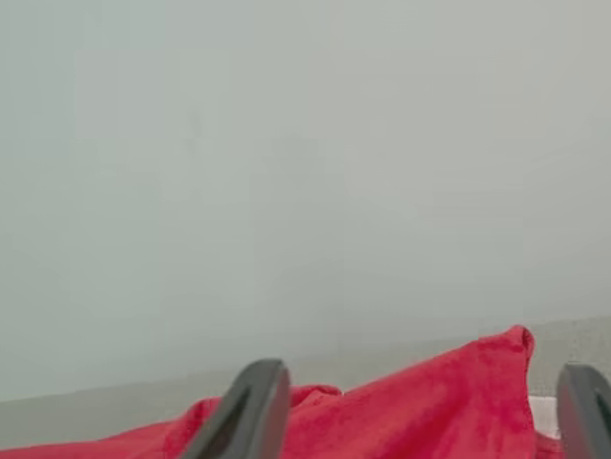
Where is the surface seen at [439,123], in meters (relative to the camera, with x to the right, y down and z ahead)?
(0.116, -0.092, 0.599)

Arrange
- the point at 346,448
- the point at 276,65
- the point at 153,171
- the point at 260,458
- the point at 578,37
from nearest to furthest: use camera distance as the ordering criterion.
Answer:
the point at 260,458
the point at 346,448
the point at 578,37
the point at 276,65
the point at 153,171

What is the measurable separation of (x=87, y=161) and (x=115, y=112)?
0.068m

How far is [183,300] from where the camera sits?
30.63 inches

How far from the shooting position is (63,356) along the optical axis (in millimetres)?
880

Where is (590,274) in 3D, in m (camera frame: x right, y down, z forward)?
(0.265, 0.042, 0.610)

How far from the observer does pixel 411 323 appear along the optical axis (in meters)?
0.695

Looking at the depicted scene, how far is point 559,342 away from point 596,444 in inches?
11.18

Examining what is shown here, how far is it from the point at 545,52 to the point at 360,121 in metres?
0.172

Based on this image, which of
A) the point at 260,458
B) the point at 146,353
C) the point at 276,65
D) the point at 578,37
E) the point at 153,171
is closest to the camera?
the point at 260,458

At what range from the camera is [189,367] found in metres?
0.818

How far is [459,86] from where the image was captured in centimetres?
57.9

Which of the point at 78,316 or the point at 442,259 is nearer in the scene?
the point at 442,259

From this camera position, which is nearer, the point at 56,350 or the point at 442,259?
the point at 442,259

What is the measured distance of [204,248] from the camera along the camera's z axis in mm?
740

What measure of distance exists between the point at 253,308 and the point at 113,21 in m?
0.305

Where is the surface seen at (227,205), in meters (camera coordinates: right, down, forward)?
(-0.076, -0.022, 0.708)

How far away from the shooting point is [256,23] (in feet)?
2.032

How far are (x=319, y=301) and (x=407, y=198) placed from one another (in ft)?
0.512

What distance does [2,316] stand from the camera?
34.80 inches

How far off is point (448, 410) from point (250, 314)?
531 mm

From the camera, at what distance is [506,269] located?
636mm

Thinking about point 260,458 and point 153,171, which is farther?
point 153,171
